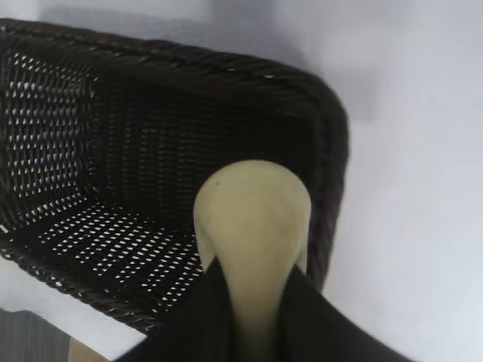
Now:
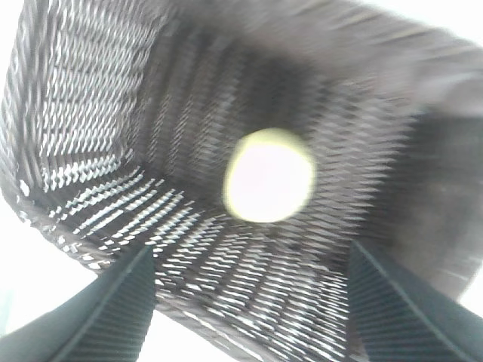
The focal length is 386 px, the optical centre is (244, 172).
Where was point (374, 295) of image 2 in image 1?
on the gripper
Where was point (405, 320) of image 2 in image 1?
on the gripper
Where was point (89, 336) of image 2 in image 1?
on the gripper
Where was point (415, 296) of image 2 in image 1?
on the gripper
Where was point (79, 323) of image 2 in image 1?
on the gripper
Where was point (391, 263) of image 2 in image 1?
on the gripper
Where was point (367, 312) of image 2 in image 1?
on the gripper
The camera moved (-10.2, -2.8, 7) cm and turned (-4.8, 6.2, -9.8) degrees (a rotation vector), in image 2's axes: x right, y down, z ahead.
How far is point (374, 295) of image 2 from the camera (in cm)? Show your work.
In image 1: it moves with the camera, so can't triangulate
Estimated depth ≈ 9.8 cm
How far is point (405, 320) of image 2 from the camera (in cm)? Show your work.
In image 1: it moves with the camera, so can't triangulate
Estimated depth ≈ 8.0 cm
